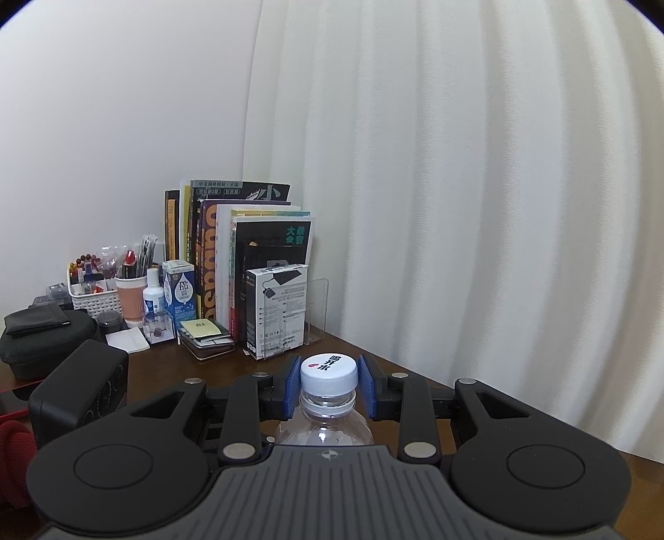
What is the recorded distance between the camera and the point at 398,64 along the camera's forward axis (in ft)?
1.525

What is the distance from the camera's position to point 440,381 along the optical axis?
53.1cm

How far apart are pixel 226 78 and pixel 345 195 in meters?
0.576

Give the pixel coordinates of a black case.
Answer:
(42, 341)

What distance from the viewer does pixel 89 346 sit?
15.1cm

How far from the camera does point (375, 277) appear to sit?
56.8 centimetres

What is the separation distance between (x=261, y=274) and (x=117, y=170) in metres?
0.542

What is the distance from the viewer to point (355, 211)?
1.820 feet

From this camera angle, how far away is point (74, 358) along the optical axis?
13.2 centimetres

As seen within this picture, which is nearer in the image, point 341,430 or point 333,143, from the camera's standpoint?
point 341,430

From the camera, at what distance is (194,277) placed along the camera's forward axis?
1.787ft

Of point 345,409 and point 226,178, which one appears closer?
point 345,409

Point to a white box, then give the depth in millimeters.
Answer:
[282, 308], 505 millimeters

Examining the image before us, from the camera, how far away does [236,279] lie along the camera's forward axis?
0.513 meters

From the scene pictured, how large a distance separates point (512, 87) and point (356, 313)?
0.489m

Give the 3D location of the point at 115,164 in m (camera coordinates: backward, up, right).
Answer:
(-0.615, 0.307, -0.544)

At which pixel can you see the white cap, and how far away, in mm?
[329,373], 128 mm

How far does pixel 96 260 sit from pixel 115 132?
334 millimetres

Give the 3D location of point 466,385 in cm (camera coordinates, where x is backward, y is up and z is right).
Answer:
(-8.6, -3.1, 4.3)

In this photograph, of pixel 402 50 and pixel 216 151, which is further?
pixel 216 151
